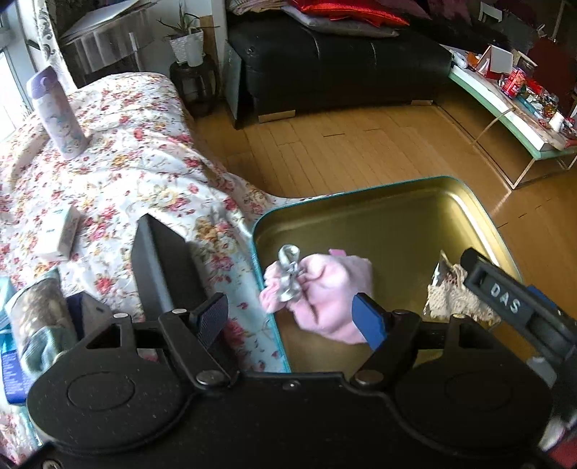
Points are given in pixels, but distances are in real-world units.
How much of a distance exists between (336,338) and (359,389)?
0.524ft

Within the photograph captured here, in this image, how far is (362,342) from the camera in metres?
0.21

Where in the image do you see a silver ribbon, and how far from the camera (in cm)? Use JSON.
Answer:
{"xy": [290, 274], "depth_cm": 20.6}

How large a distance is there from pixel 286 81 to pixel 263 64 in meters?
0.12

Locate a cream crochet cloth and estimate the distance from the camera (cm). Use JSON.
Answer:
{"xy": [450, 296], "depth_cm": 22.2}

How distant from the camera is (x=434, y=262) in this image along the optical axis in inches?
10.78

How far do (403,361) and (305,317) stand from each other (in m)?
0.14

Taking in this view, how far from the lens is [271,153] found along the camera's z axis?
88.4 cm

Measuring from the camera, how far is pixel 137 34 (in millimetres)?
551

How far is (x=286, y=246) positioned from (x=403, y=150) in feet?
2.85

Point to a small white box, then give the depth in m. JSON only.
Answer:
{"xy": [61, 234], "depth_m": 0.234}

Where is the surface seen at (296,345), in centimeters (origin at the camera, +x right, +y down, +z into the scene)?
(0.4, 9.7, 22.3)

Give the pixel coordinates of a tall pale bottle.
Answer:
(57, 115)

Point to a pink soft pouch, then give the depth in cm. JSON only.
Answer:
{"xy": [328, 288], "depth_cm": 20.8}

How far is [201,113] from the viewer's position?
1028mm

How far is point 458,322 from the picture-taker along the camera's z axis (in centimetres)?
8.1

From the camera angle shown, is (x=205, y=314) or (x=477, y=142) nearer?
(x=205, y=314)

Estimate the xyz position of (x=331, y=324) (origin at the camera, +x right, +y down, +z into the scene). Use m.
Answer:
(0.032, 0.070, 0.201)

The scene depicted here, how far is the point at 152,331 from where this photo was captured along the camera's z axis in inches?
3.39

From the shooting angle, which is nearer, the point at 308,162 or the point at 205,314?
the point at 205,314

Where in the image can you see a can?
[39,317]

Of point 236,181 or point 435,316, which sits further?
point 236,181

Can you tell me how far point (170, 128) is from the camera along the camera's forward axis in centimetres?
37.5
